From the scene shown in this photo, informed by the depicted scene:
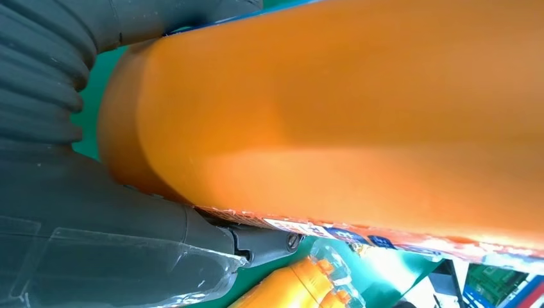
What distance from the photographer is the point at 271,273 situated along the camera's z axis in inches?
13.78

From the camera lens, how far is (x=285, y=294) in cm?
31.7

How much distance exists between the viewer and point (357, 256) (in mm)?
457

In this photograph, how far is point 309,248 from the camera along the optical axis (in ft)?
1.222

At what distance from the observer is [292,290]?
32.0cm

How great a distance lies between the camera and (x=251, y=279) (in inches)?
13.48

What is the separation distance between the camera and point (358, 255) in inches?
17.53

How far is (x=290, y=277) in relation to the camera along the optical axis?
33.0cm
